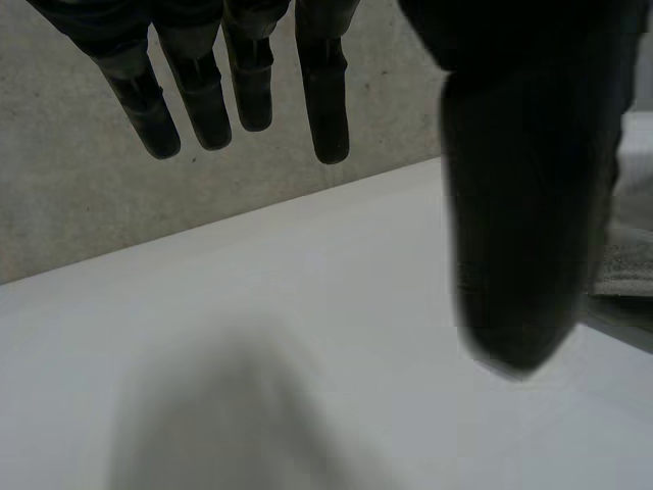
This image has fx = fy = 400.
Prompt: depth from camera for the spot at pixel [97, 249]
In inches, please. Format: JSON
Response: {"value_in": 22.3}

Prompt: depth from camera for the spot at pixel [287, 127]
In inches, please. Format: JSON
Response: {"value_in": 25.0}

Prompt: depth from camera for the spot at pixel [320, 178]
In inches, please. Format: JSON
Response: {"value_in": 26.7}

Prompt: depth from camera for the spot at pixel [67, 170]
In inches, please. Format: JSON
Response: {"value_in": 20.8}

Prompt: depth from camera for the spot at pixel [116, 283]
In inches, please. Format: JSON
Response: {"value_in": 17.4}

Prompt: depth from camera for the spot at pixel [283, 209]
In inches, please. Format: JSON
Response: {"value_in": 23.9}

